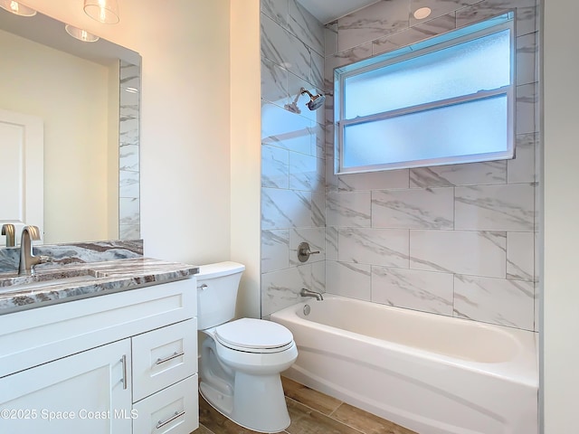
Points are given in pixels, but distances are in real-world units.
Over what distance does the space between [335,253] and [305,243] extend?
34 centimetres

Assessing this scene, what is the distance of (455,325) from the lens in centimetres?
207

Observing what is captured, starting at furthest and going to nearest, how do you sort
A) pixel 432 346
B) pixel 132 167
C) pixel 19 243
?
pixel 432 346 → pixel 132 167 → pixel 19 243

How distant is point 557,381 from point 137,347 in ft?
5.29

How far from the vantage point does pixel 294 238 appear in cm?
242

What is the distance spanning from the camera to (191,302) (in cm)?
145

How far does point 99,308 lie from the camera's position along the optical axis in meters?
1.12

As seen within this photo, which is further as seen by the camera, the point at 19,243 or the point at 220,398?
the point at 220,398

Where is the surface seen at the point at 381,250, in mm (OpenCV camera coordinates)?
(728, 262, 2432)

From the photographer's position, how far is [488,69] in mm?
2070

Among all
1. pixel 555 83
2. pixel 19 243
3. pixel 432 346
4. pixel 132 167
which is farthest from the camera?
pixel 432 346

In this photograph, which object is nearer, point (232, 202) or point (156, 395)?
point (156, 395)

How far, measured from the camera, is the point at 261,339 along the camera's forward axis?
5.32 ft

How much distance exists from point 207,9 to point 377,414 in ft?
9.22

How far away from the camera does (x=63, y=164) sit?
1507mm

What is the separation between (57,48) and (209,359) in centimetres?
191

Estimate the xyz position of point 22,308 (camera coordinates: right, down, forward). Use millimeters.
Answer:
(-832, 286, 955)

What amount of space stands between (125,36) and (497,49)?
7.62 feet

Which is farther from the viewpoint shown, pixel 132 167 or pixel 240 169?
pixel 240 169

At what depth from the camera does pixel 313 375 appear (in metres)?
1.98

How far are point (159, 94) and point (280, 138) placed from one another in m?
0.85

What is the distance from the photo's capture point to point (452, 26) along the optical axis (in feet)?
6.95

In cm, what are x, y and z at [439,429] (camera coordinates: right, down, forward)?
(74, 105, 152)
